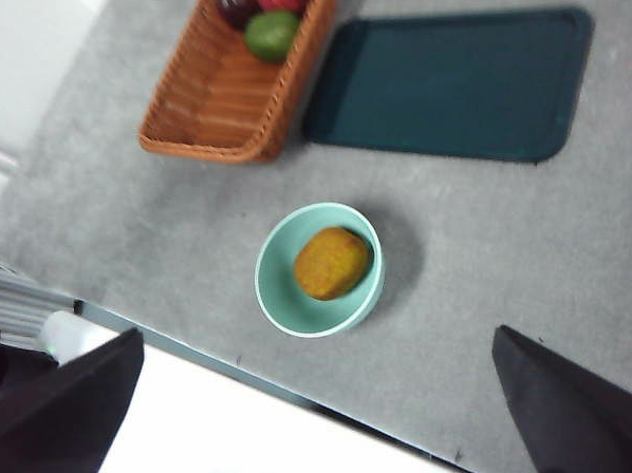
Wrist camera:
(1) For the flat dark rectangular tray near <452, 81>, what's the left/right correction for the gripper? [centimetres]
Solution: right by 13.3
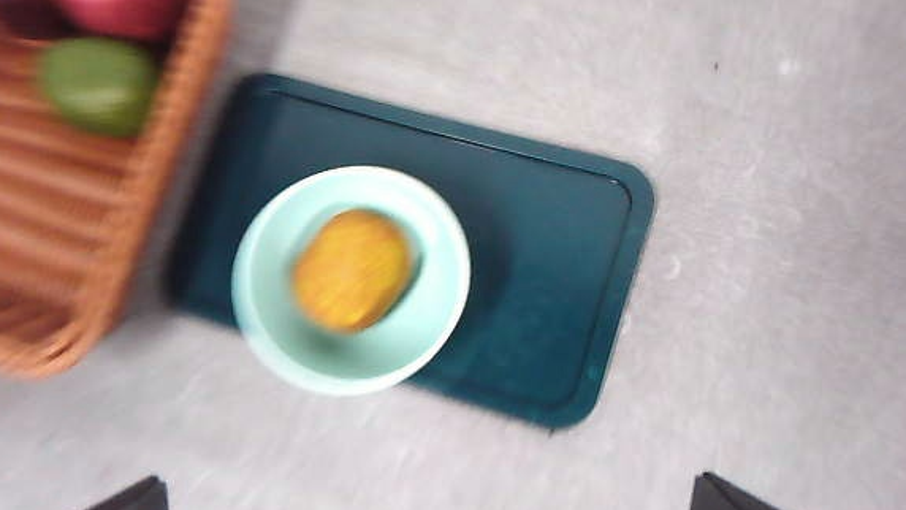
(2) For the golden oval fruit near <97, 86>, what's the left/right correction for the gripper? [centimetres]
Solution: left by 18.6
